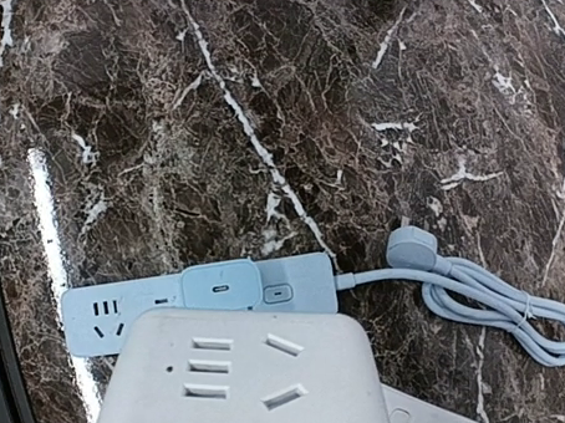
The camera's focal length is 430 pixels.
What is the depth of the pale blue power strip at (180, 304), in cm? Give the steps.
Real size ≈ 17.2 cm
Edge pixels: (65, 326), (334, 276)
Size in pixels = √((334 - 65)² + (326 - 276)²) = 274 px
Depth = focal length · real size / size in pixels = 430 · 17.2 / 274 = 27.0 cm
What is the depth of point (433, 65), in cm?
32.7
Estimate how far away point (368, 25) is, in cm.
32.6
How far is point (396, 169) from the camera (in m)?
0.31
